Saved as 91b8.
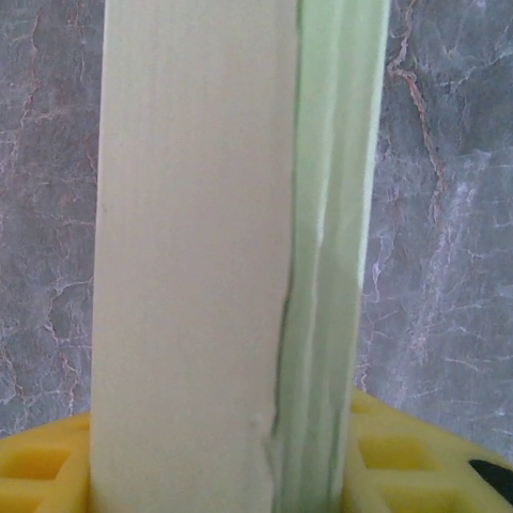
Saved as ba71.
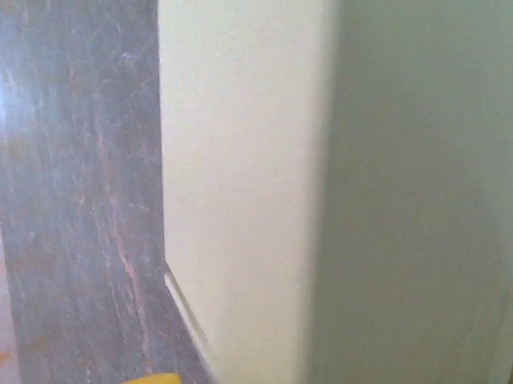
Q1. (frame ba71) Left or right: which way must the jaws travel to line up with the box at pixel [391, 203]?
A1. right

